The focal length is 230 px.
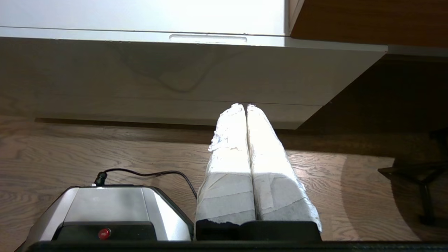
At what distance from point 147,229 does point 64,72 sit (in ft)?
1.400

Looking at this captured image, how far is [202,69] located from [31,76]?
1.296 ft

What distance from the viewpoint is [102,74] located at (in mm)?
472

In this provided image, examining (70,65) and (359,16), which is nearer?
(359,16)

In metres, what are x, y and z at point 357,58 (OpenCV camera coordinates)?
(0.218, -0.110, 0.366)

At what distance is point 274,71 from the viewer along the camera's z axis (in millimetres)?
423

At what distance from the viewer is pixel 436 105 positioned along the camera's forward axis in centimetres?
95.3

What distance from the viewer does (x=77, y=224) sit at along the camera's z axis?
60.6 cm

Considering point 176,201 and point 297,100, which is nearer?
point 297,100

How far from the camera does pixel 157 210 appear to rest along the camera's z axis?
24.10 inches

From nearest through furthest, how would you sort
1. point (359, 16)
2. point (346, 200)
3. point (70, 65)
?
point (359, 16), point (70, 65), point (346, 200)

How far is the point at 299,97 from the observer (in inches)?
20.95

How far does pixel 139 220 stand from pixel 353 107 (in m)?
0.897

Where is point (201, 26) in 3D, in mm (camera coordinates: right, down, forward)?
(-36, -155, 356)

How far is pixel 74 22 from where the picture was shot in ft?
1.202

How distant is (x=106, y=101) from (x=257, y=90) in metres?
0.428

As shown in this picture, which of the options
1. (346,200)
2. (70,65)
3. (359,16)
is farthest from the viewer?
(346,200)

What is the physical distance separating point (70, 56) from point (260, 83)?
36.0cm

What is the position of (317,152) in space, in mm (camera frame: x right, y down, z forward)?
(370, 103, 889)

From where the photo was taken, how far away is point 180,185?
870 millimetres

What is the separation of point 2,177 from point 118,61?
2.906ft

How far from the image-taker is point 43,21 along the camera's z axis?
0.368 meters

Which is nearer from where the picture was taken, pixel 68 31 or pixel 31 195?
pixel 68 31
